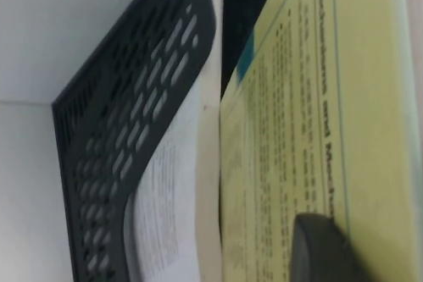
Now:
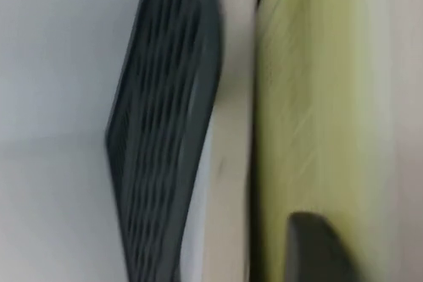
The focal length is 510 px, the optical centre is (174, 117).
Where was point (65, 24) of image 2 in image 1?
[66, 10]
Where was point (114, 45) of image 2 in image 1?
[92, 32]
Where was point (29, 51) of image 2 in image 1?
[30, 25]
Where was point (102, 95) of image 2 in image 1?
[65, 70]
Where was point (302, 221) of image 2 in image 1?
on the gripper
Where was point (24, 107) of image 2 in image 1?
[0, 70]
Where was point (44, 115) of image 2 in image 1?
[12, 79]
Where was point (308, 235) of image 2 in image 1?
on the gripper
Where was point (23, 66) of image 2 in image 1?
[19, 36]
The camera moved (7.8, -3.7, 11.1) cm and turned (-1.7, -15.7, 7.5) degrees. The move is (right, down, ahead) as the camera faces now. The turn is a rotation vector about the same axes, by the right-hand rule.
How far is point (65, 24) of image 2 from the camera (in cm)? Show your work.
Match in image 1: (66, 10)
Lens distortion: small
Corrected for the turn = (66, 10) rotated by (1.7, 15.7, -7.5) degrees = (193, 2)
Shift in x = 193 − 65 = 128 px
Pixels from centre = 193 − 174 = 19 px
Depth = (focal length × move right − pixels from centre × move ahead) / shift = (510 × 7.8 − 19 × 11.1) / 128 = (3978 − 210.9) / 128 = 3767.1 / 128 = 29.4 cm
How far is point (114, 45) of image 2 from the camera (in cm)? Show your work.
Match in image 1: (92, 32)
Lens distortion: small
Corrected for the turn = (92, 32) rotated by (1.7, 15.7, -7.5) degrees = (221, 19)
Shift in x = 221 − 114 = 107 px
Pixels from centre = 221 − 174 = 47 px
Depth = (focal length × move right − pixels from centre × move ahead) / shift = (510 × 7.8 − 47 × 11.1) / 107 = (3978 − 521.7) / 107 = 3456.3 / 107 = 32.3 cm
